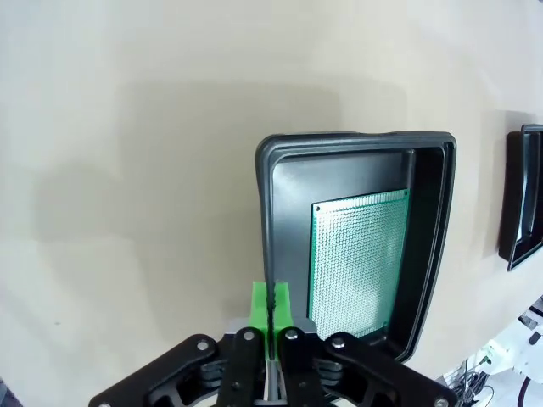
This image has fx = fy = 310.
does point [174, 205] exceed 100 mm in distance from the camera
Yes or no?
Yes
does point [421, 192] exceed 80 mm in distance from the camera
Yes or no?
Yes
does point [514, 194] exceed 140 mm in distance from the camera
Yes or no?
Yes
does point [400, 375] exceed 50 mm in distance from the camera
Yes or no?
Yes
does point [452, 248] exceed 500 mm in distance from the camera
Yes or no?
No
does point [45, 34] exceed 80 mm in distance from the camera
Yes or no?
Yes
